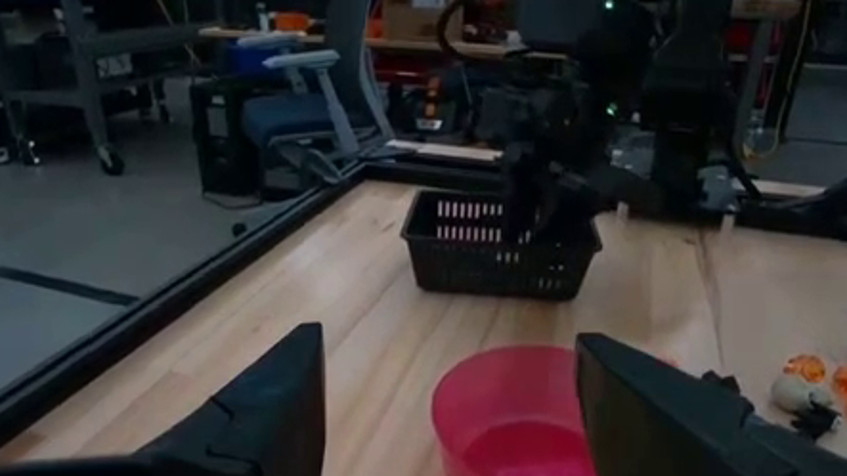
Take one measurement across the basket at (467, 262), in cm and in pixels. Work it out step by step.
Actual size ≈ 14.7 cm
Edge pixels: (403, 238), (594, 252)
Apparent size = √((594 − 403)² + (252 − 238)²) = 192 px
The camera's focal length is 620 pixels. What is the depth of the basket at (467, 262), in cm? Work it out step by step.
Distance from the camera = focal length × actual size ÷ apparent size = 620 × 14.7 ÷ 192 = 47.5 cm
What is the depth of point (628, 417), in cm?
8.2
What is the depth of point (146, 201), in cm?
286.7
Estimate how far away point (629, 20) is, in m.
0.429
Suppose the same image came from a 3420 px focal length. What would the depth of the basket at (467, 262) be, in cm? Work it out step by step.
Distance from the camera = focal length × actual size ÷ apparent size = 3420 × 14.7 ÷ 192 = 261.8 cm
